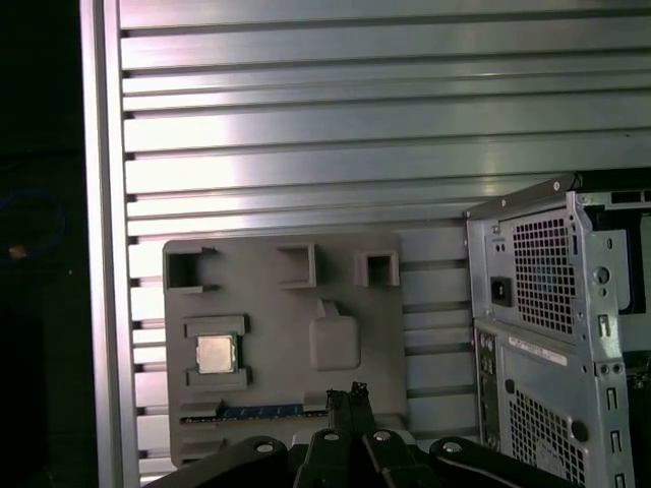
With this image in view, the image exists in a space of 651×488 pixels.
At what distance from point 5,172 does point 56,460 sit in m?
0.89

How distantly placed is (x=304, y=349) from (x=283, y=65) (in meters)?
0.27

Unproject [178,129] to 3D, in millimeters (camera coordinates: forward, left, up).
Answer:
(382, 141, 114)

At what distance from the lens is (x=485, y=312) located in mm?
366

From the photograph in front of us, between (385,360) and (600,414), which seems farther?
(385,360)

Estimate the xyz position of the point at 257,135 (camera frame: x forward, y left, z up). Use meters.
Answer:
(0.383, 0.065, 0.108)

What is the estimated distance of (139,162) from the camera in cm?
38.0

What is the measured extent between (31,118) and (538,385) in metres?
1.52

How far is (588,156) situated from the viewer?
0.39 m

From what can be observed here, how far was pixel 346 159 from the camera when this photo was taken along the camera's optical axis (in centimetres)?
38.4

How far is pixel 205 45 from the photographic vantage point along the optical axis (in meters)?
0.39

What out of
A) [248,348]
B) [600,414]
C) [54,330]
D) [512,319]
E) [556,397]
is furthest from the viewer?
[54,330]

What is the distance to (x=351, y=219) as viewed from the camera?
38.2 cm

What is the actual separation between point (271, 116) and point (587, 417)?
338 mm

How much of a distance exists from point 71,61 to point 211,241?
1250 mm

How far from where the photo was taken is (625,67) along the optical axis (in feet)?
1.29

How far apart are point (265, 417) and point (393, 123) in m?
0.29

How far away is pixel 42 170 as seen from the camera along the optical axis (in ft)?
4.03

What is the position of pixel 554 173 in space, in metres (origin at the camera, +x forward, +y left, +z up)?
(0.389, -0.223, 0.074)

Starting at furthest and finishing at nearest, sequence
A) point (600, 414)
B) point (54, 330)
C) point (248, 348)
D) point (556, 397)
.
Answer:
point (54, 330)
point (248, 348)
point (556, 397)
point (600, 414)

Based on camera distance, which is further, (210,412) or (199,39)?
(199,39)

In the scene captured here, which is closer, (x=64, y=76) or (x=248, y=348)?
(x=248, y=348)

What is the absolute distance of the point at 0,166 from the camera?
122.0 cm
